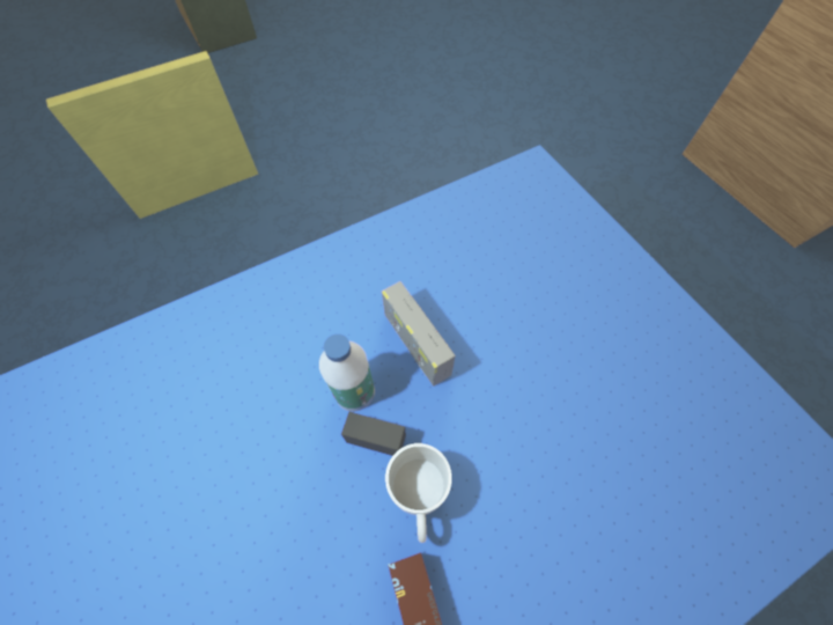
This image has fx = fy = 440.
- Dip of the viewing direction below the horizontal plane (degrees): 62°
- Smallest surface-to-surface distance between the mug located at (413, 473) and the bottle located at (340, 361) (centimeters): 9.0 centimetres
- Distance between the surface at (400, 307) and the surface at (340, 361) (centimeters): 15.0 centimetres
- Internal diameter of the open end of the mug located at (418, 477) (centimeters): 7.2 centimetres
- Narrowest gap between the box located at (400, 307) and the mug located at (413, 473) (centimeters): 9.8 centimetres
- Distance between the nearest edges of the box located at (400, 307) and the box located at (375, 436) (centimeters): 8.1 centimetres
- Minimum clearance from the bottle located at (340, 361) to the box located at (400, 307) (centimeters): 7.1 centimetres
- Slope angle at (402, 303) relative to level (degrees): 0°
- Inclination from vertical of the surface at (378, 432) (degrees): 90°
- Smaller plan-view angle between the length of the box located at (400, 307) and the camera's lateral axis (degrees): 58°
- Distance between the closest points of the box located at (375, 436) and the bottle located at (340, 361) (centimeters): 1.4 centimetres
